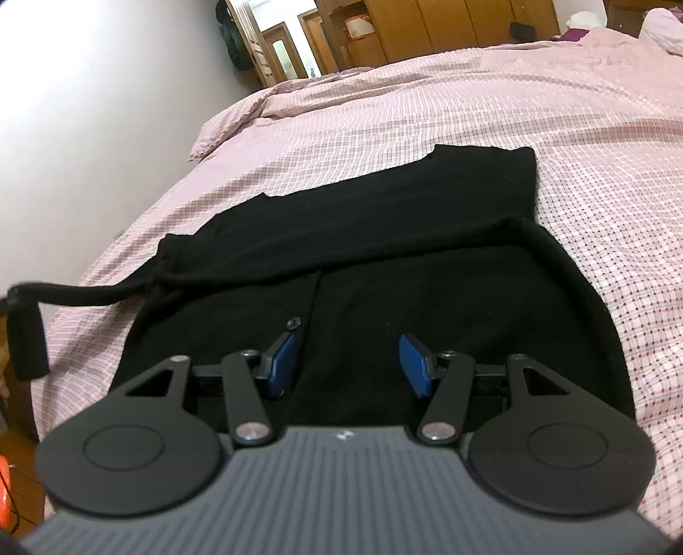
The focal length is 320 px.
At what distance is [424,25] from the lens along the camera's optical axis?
217.2 centimetres

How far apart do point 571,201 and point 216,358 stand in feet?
1.135

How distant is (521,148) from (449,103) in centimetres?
29.7

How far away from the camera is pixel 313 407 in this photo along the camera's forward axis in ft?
0.575

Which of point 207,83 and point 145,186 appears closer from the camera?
point 145,186

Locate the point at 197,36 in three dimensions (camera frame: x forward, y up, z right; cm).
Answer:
(210.7, 217.4, -143.1)

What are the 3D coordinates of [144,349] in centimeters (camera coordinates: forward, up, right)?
(27.8, -8.6, -21.9)

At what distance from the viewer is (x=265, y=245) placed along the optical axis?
0.345 m

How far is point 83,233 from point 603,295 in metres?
2.031

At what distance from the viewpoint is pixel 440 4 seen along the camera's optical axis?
1.985 meters

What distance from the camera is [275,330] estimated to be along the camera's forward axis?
0.241 m

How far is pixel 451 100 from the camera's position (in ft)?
1.889

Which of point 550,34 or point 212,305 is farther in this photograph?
point 550,34

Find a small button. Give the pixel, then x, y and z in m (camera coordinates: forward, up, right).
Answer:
[293, 323], at (0.237, -0.043, -0.043)

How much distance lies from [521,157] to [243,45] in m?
3.123

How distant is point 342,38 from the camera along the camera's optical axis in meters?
2.641

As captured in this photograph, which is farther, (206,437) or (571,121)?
(571,121)

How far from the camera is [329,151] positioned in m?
0.535

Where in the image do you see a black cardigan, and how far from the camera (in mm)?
(384, 239), 284 mm
